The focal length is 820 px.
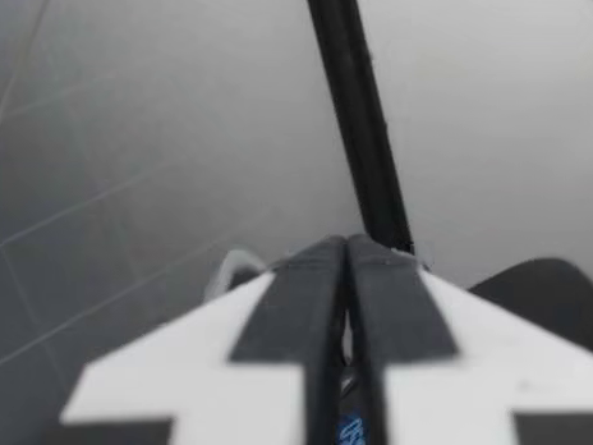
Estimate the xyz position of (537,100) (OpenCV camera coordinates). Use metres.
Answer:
(0.176, -0.090, 0.587)

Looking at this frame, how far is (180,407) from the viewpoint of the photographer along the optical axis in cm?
6.4

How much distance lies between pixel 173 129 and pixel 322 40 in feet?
0.341

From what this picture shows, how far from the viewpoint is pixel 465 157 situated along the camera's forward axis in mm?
540

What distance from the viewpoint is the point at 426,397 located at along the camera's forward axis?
2.52 inches

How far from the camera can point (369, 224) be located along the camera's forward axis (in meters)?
0.478

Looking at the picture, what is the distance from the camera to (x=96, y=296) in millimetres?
385

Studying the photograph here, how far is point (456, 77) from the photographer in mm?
528

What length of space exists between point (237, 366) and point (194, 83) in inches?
13.28

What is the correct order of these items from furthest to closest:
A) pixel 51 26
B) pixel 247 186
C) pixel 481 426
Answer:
pixel 247 186, pixel 51 26, pixel 481 426

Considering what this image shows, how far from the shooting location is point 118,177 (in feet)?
1.246

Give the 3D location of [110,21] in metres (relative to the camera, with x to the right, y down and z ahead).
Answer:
(-0.081, -0.088, 0.364)

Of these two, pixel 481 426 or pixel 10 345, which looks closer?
pixel 481 426

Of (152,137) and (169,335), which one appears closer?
(169,335)

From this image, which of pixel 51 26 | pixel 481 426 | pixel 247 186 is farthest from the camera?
pixel 247 186

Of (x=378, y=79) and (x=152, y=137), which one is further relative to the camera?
(x=378, y=79)

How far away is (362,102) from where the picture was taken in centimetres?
45.9

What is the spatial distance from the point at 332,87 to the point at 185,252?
0.125 m

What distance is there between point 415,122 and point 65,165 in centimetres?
22.7

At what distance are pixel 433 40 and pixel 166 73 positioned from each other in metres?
0.197

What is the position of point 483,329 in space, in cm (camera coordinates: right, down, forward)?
(1.8, 1.0, 7.7)

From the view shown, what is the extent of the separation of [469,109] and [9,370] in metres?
0.327

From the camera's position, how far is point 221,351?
2.92 inches
